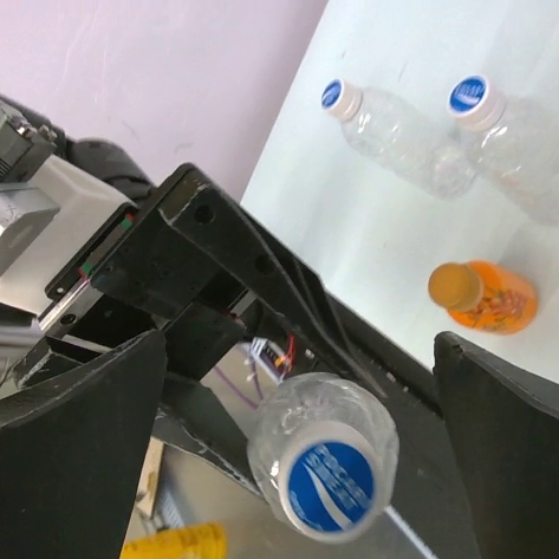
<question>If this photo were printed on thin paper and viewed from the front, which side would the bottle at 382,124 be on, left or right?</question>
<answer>Right.</answer>
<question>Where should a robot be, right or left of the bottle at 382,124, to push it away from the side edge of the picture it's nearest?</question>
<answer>Right.</answer>
